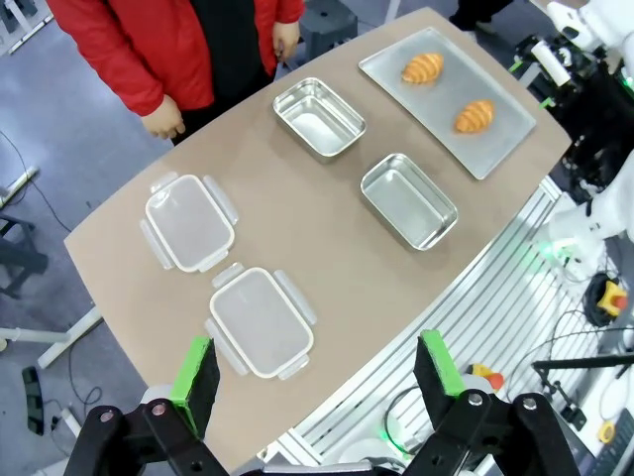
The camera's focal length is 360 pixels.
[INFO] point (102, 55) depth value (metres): 0.52
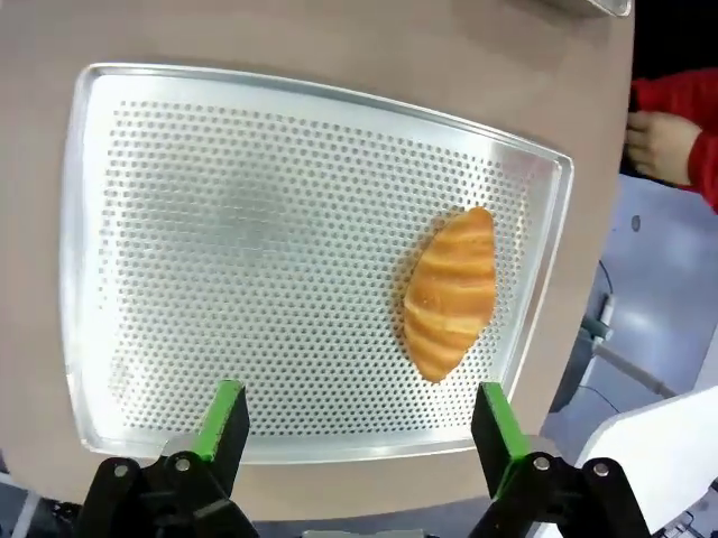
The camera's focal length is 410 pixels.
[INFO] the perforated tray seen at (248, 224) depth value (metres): 0.28
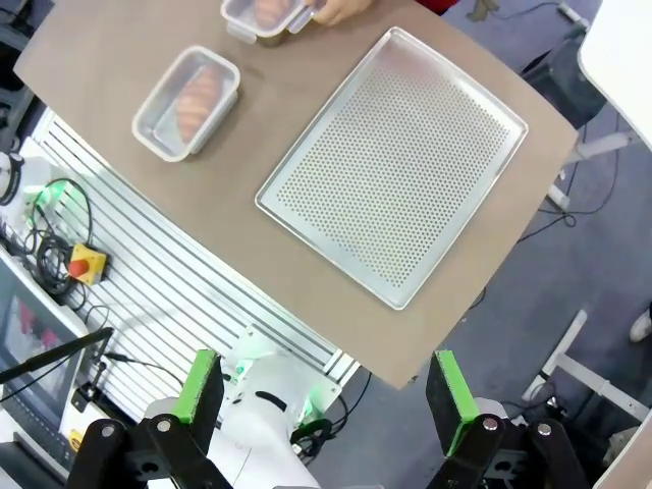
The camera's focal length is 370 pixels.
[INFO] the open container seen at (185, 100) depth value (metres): 0.56
